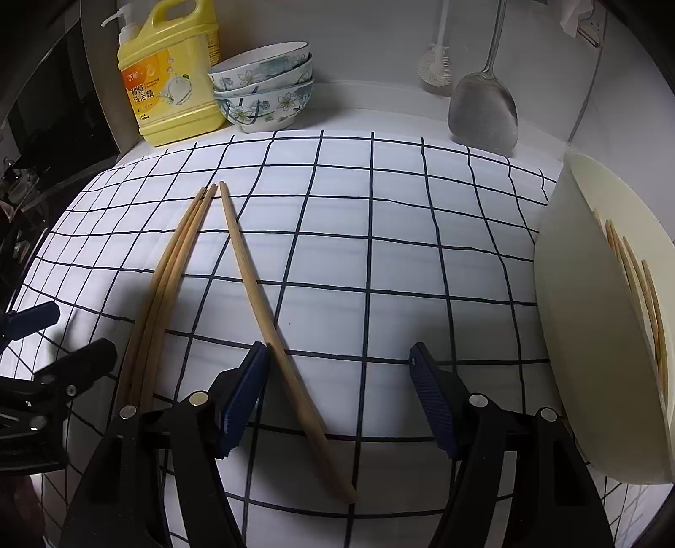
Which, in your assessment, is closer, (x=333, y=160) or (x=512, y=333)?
(x=512, y=333)

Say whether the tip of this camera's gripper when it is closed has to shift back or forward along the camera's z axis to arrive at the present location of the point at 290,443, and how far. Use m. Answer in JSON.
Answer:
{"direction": "back", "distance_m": 0.029}

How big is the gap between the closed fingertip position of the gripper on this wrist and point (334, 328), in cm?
1.6

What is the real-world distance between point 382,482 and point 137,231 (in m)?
0.246

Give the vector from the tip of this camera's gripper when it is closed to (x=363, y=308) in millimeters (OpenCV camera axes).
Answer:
(12, -25, 7)

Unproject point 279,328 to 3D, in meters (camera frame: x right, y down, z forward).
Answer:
(-0.030, 0.021, 0.130)

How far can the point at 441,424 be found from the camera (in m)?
0.073

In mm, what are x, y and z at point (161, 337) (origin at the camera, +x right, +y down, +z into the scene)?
(-101, 29, 121)

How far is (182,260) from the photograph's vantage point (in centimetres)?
14.9

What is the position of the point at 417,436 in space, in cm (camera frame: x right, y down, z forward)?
(3.6, 6.9, 10.2)

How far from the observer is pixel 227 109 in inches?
8.24

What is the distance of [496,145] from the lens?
9.31 inches

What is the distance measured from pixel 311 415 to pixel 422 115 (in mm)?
373

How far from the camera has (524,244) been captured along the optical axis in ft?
0.544

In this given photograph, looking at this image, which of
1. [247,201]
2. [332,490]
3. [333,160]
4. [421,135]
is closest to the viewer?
[332,490]

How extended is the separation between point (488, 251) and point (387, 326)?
9.6 cm

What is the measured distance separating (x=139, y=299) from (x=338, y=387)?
0.140 meters

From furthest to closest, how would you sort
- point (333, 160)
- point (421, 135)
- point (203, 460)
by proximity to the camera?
point (421, 135), point (333, 160), point (203, 460)

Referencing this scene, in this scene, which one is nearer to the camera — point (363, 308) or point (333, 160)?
point (363, 308)

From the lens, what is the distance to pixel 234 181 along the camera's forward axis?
196mm

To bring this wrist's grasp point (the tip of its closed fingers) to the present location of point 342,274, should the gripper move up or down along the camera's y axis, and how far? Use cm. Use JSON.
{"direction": "up", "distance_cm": 4.4}

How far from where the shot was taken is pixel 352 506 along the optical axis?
0.084 metres

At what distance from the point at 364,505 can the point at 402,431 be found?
4.0 cm

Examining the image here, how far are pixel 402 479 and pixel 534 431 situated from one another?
6.3cm

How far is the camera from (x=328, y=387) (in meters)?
0.114

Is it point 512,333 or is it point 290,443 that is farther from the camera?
point 512,333

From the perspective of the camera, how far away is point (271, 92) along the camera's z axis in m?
0.195
